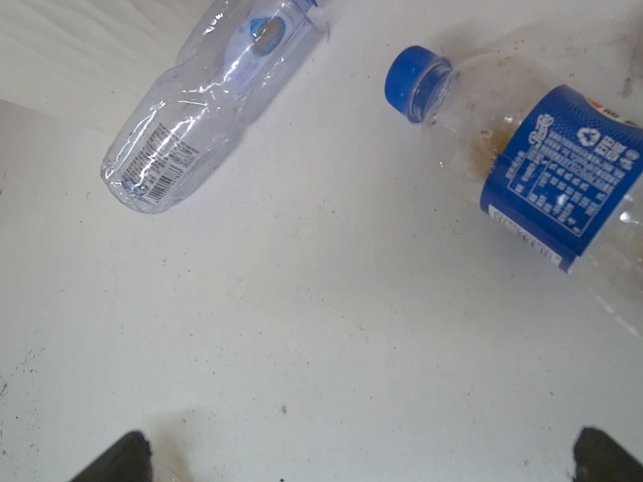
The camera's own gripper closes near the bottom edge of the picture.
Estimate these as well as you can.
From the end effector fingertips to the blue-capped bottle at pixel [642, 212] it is 113 millimeters.
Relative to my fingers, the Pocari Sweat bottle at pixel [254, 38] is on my left.
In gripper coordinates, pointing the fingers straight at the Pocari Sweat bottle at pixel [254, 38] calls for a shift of 62 millimeters to the left and 64 millimeters up.
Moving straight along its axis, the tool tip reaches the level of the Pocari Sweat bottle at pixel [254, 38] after 197 millimeters.
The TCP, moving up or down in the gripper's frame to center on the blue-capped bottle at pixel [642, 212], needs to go 28 millimeters up.
